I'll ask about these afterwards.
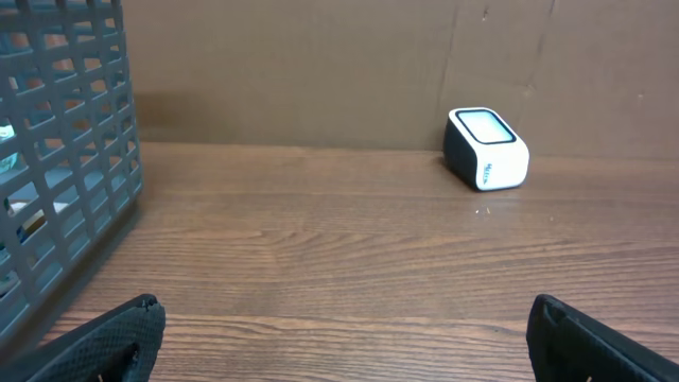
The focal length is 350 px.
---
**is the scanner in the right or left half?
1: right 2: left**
1

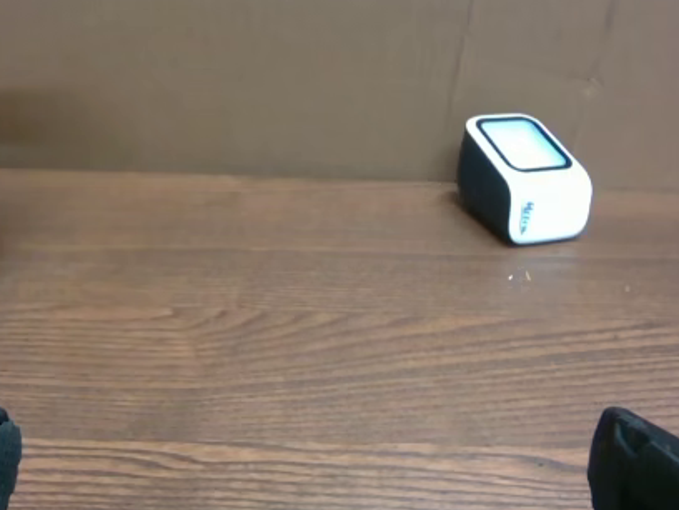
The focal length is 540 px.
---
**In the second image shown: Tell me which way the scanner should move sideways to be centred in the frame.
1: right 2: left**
2

